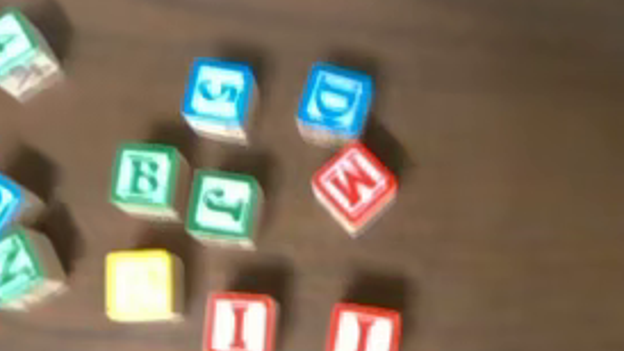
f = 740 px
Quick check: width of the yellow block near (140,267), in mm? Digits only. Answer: 33
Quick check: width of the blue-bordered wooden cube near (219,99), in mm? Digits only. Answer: 34
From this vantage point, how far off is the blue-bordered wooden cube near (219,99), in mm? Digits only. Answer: 366
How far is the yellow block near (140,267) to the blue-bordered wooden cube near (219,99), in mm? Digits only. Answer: 90
